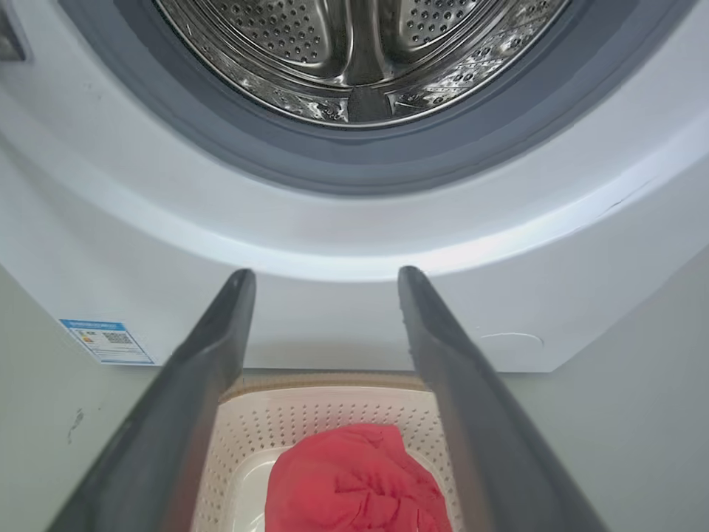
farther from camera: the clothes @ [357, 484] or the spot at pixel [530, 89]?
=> clothes @ [357, 484]
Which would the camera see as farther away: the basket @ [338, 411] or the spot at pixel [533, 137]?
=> basket @ [338, 411]
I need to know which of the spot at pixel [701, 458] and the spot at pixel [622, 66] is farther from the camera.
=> spot at pixel [701, 458]
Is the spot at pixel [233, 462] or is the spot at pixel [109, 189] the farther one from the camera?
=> spot at pixel [233, 462]
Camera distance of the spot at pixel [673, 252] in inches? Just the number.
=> 12.3
